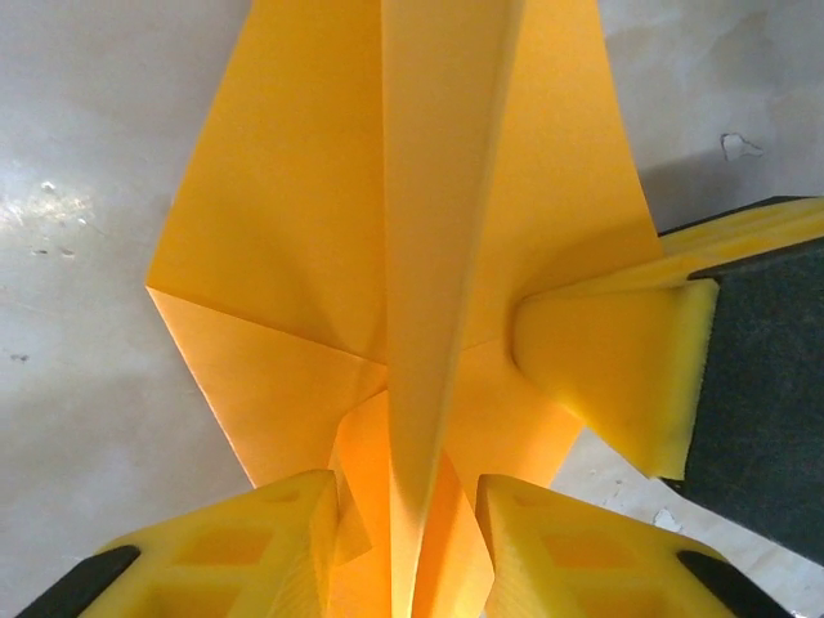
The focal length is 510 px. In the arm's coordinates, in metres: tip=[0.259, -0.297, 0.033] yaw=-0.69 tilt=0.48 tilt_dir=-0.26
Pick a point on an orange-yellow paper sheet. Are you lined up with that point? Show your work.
Orange-yellow paper sheet: at (355, 232)
Spot straight below the gripper: (407, 498)
Error right in the image ≈ -0.003 m
Error up in the image ≈ 0.048 m
Image right, in the arm's axes = (cos(yaw), sin(yaw)) = (cos(-0.69), sin(-0.69)) = (0.771, -0.637)
Image up, in the arm's axes = (-sin(yaw), cos(yaw)) = (0.637, 0.771)
Move = error right * image right + error up * image up = -0.003 * (0.771, -0.637) + 0.048 * (0.637, 0.771) = (0.028, 0.039) m
Target = tip + move = (0.259, -0.297) + (0.028, 0.039) = (0.287, -0.258) m
Length of the move = sqrt(0.028^2 + 0.039^2) = 0.048 m
Lined up (within 0.02 m)? 0.048 >= 0.02, so no
